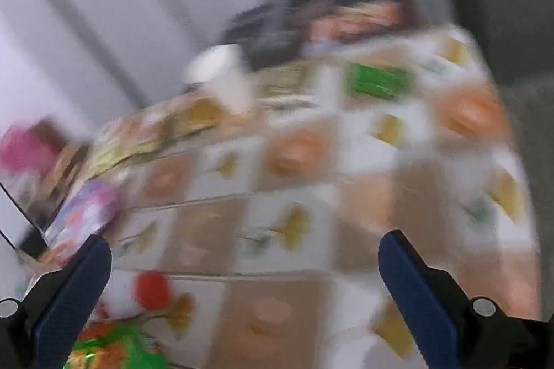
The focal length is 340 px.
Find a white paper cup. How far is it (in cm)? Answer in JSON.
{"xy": [218, 70], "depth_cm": 44.7}
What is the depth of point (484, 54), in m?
0.79
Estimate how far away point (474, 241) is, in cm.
20.7
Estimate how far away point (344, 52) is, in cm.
45.9
